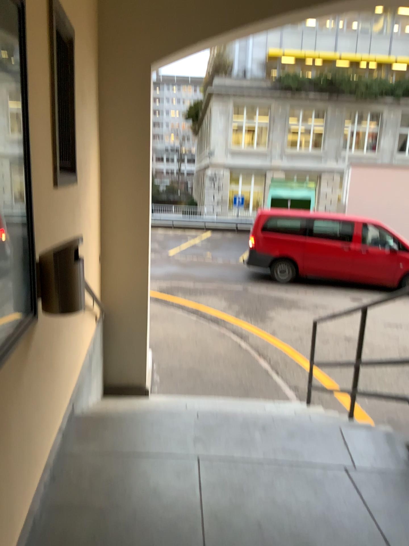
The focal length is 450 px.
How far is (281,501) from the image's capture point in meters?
2.04

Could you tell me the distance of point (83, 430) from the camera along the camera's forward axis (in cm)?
256

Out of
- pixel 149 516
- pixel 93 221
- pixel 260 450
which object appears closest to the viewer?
pixel 149 516

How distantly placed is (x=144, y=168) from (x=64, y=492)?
294 cm

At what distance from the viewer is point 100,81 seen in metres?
4.08

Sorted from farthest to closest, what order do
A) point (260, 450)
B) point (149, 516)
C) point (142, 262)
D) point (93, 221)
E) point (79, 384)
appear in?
1. point (142, 262)
2. point (93, 221)
3. point (79, 384)
4. point (260, 450)
5. point (149, 516)

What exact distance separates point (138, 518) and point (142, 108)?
132 inches

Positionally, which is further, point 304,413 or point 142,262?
point 142,262

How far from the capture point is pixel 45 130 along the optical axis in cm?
202

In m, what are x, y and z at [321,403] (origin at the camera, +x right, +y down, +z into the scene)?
(0.93, 1.08, 3.56)

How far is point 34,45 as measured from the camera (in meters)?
1.82

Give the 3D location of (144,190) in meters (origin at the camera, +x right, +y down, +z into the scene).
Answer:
(-0.56, -0.73, 4.27)

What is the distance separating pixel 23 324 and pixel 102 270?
2878mm

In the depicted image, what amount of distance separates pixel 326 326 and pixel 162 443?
211cm

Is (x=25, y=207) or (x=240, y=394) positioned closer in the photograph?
(x=25, y=207)

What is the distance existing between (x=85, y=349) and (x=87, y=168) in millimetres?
1284

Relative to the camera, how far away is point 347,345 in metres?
3.66

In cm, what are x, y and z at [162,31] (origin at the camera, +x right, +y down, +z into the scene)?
(-38, -211, 404)

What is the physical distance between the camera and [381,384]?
3010 millimetres

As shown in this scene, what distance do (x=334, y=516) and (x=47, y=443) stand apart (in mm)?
1331

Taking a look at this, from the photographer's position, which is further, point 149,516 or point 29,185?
point 149,516

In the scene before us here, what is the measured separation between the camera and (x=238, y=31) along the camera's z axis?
383cm

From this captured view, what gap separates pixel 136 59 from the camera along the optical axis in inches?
159
